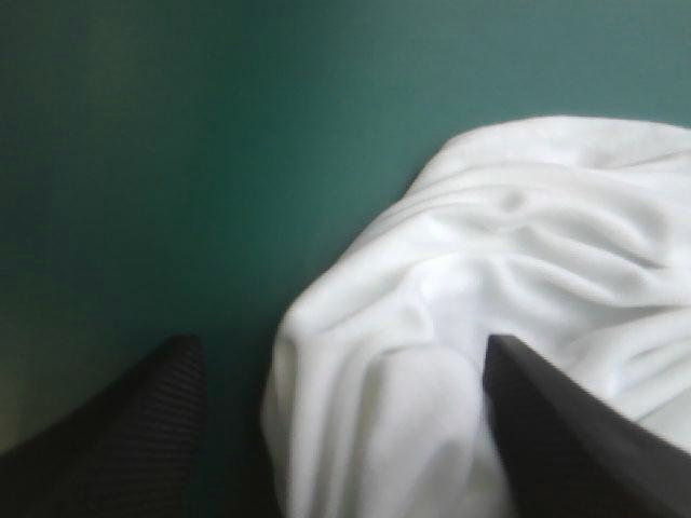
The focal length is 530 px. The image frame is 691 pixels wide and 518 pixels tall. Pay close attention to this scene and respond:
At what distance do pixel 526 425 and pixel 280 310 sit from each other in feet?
0.212

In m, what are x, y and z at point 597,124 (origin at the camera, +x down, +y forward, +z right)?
(-0.032, 0.159, 0.075)

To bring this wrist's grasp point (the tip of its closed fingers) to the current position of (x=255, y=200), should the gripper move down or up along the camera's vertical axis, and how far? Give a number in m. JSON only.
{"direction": "up", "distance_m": 0.040}

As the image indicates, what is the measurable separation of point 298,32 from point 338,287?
0.080m

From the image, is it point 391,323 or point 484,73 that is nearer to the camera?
point 391,323

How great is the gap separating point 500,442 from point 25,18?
0.517 ft

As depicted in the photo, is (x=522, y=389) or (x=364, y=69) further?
(x=364, y=69)

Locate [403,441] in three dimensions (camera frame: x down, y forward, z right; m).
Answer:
(0.037, 0.094, 0.011)

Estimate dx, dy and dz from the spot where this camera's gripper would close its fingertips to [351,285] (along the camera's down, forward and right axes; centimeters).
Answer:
(-1.9, 0.1, 0.1)

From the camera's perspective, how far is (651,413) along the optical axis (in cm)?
12.5

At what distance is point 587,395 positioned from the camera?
3.56 inches

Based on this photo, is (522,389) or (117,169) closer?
(522,389)

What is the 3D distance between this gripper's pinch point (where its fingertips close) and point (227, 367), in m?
0.032

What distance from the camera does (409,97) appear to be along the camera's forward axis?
157 mm

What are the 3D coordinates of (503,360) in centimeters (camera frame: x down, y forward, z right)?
(2.6, 10.6, 3.2)

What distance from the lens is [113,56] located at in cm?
14.5

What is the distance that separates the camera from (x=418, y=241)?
0.426 ft

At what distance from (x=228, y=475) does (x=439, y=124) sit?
10.9 centimetres

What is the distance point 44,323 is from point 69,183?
0.035 m

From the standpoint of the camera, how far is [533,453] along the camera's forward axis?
94 millimetres

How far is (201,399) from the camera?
0.118 meters

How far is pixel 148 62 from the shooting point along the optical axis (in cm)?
14.7

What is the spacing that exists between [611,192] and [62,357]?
0.469 ft

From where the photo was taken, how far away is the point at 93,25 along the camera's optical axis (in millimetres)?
147

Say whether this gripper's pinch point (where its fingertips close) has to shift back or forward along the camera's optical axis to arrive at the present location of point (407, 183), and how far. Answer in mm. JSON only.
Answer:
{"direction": "forward", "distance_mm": 30}
